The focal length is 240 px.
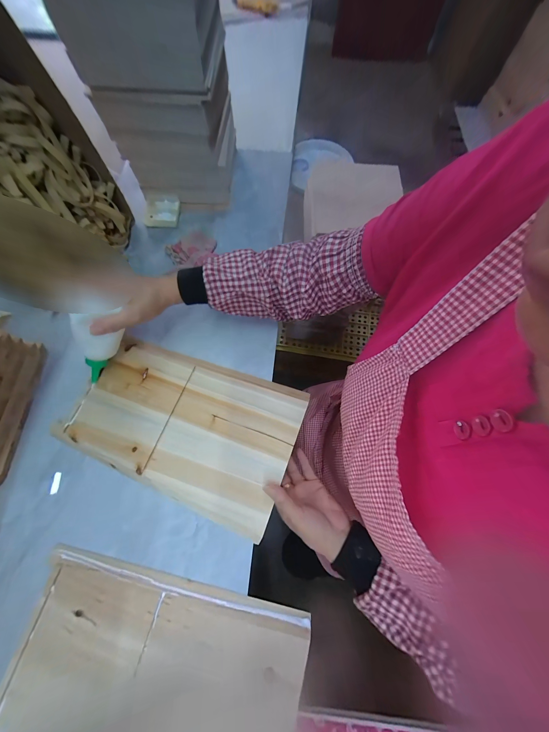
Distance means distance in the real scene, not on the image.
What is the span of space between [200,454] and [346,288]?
319mm

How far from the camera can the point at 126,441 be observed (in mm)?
373

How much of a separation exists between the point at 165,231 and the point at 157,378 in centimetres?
33.1

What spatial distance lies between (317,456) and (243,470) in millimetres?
191

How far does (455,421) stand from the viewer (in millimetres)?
171

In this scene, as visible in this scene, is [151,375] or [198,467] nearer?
[198,467]

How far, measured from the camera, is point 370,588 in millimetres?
281

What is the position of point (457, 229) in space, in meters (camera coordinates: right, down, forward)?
(0.136, -0.101, 0.176)

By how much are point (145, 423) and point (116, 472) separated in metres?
0.091

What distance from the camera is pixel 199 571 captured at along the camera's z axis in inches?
13.36

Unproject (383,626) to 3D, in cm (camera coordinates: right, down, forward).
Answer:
(12.8, 30.6, 27.9)

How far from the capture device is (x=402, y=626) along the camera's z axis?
10.49 inches

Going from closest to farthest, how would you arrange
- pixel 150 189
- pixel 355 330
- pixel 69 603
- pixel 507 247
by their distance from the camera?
pixel 507 247 → pixel 69 603 → pixel 150 189 → pixel 355 330

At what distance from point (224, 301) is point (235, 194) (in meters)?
0.306

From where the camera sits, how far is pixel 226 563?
13.62 inches

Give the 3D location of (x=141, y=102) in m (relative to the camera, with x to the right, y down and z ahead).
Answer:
(-0.212, -0.420, 0.378)

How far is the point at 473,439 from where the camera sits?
0.157 metres

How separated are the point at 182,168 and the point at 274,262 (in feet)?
1.064

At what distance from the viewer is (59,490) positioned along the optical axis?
371 mm

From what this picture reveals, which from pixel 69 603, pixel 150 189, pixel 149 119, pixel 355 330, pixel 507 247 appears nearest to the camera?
pixel 507 247

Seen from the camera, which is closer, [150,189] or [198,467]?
[198,467]

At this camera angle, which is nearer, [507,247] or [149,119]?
[507,247]

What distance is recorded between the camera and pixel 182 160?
45.5 cm
